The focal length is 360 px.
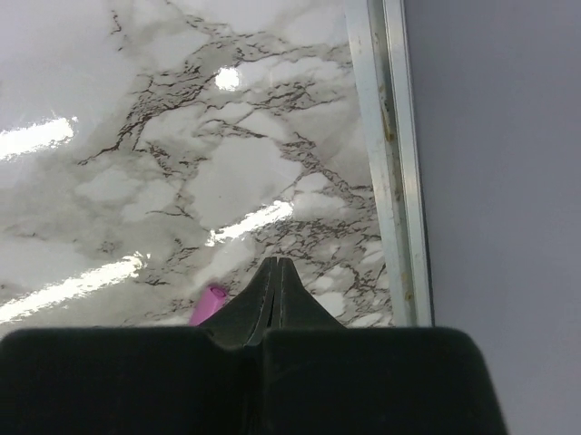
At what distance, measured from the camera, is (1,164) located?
0.484 feet

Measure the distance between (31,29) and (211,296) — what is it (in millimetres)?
138

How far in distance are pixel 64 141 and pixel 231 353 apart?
15.0 cm

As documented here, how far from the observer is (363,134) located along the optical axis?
188 millimetres

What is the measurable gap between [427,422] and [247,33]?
0.539 feet

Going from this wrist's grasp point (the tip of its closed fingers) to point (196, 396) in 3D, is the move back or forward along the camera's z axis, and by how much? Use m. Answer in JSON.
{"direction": "back", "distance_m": 0.112}

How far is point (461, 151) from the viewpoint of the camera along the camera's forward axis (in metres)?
0.202

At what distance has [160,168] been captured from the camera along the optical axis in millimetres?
166

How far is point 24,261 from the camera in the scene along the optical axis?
0.163 m

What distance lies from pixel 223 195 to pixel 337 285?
0.090 metres

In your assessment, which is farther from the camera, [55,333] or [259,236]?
[259,236]

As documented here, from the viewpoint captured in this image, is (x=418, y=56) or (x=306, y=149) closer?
(x=306, y=149)

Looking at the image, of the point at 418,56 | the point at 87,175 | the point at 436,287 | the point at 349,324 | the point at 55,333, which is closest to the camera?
the point at 55,333

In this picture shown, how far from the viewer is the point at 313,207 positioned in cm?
19.5

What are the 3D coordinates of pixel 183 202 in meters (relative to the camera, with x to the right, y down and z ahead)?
(-0.053, -0.008, 0.175)

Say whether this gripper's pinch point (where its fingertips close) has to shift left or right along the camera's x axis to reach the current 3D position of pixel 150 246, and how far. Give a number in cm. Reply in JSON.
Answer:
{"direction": "left", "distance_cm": 6.5}

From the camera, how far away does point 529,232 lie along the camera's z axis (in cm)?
17.6

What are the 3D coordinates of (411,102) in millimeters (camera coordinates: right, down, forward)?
(71, -69, 211)

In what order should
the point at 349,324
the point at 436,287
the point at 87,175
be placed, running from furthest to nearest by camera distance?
the point at 436,287 → the point at 349,324 → the point at 87,175

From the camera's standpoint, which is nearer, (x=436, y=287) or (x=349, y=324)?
(x=349, y=324)

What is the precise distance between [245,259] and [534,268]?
0.151 metres

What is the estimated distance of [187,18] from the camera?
0.148m

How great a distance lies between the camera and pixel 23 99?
142 millimetres

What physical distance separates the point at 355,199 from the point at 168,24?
0.124 m

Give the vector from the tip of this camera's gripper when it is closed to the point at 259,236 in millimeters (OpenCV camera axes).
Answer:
(-12, -11, 43)

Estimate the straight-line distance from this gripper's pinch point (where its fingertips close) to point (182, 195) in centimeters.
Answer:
6.2

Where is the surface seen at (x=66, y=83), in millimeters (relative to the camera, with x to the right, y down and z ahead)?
(-93, -56, 144)
